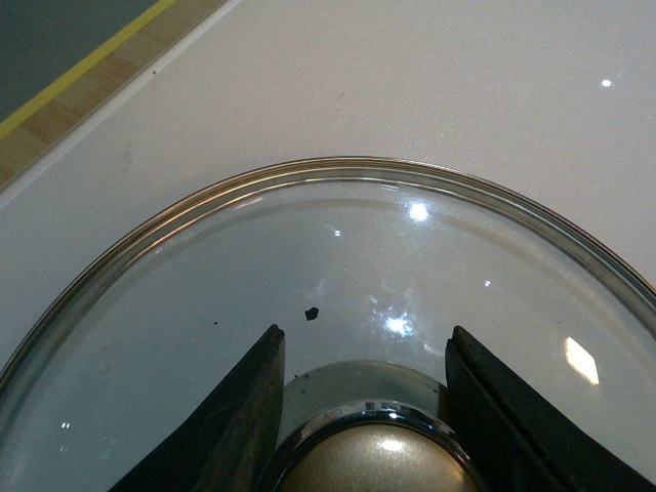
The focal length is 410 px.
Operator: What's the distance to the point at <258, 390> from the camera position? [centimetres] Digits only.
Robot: 7.4
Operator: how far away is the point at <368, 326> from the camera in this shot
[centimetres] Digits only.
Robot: 15.7
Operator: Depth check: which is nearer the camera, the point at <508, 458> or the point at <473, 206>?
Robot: point at <508, 458>
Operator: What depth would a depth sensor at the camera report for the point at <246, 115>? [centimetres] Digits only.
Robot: 20.2
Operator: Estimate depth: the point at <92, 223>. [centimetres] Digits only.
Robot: 17.4
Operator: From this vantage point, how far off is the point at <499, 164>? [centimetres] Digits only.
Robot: 18.4
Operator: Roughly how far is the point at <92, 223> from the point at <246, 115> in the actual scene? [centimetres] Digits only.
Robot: 8.7
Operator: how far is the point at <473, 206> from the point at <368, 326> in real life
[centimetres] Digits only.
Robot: 6.4
